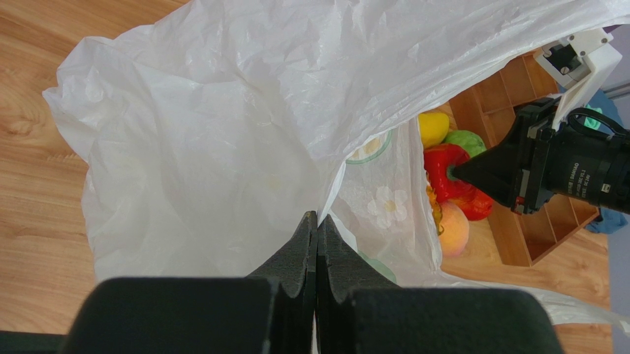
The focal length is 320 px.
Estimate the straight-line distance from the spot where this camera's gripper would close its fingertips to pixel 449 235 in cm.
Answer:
30.1

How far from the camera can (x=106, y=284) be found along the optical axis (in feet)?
0.110

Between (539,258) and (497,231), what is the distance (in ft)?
0.250

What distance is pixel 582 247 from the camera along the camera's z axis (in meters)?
0.667

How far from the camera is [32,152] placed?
0.934 ft

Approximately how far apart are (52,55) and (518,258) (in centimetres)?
67.0

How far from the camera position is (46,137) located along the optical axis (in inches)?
11.45

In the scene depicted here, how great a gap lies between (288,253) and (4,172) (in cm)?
32.0

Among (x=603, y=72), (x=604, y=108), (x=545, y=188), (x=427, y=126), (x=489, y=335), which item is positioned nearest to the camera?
(x=489, y=335)

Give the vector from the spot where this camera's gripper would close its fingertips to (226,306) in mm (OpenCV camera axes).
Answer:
(-9, -6, -117)

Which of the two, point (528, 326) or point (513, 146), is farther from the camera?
point (513, 146)

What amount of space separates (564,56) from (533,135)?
63mm

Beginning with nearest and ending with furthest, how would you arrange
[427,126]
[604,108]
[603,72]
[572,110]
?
1. [603,72]
2. [572,110]
3. [427,126]
4. [604,108]

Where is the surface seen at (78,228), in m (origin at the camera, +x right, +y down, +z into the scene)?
(-0.222, 0.045, 0.292)

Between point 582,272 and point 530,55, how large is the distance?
18.01 inches

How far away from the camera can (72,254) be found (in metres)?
0.287

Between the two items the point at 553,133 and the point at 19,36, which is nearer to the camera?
the point at 553,133

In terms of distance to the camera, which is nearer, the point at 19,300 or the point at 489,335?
the point at 489,335

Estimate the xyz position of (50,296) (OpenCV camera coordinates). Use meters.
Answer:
(-0.234, 0.102, 0.276)

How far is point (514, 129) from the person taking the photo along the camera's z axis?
0.292m

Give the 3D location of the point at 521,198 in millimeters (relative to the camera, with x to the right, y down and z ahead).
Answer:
(192, 17, 300)

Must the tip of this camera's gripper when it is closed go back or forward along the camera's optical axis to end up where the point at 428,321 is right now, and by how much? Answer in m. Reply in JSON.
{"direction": "back", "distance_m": 0.118}

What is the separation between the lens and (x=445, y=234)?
0.395 meters

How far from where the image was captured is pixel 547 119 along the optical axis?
0.889 feet

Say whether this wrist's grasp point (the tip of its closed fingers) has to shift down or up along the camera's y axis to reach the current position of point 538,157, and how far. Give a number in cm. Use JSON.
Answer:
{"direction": "up", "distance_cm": 3.8}

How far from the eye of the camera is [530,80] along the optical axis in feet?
1.928

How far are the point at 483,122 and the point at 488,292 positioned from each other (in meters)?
0.541
